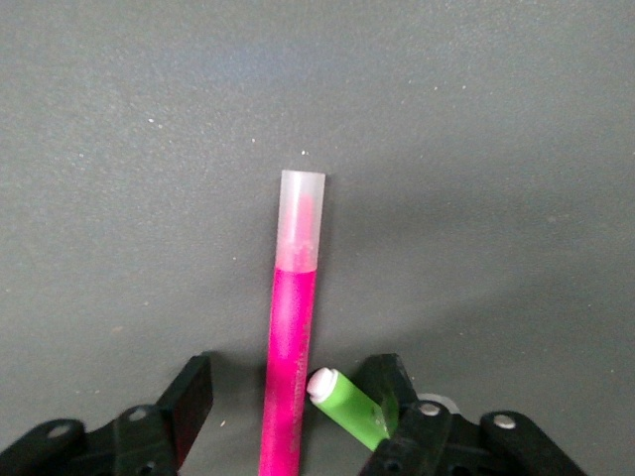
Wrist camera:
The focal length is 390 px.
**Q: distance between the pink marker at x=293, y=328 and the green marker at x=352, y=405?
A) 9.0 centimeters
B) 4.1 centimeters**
B)

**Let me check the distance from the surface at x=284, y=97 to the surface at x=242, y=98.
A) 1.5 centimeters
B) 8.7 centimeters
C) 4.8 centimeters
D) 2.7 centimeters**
A)

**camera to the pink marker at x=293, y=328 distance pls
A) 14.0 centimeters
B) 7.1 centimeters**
A)

